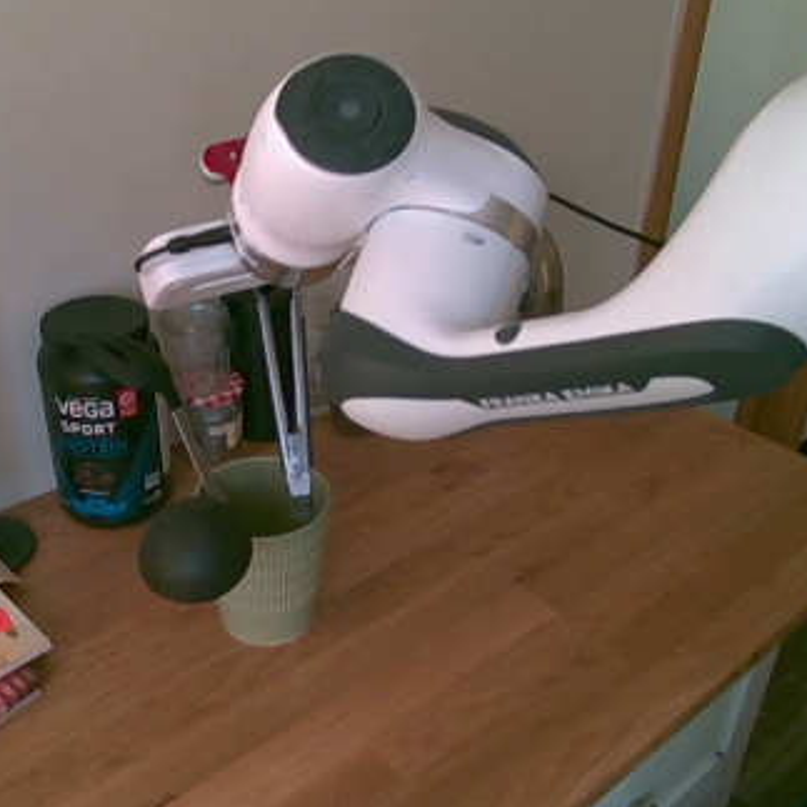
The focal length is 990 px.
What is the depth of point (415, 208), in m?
0.537
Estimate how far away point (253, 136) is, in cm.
52.2
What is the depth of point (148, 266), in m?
0.652
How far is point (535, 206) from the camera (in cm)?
55.6
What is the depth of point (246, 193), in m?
0.547
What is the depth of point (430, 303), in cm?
52.5
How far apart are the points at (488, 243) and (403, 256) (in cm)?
4.6
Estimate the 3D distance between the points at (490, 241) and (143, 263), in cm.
23.1
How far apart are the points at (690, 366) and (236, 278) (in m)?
0.344
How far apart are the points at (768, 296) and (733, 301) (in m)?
0.013
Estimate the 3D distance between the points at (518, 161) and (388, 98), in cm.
9.2
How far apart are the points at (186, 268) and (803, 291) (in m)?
0.377
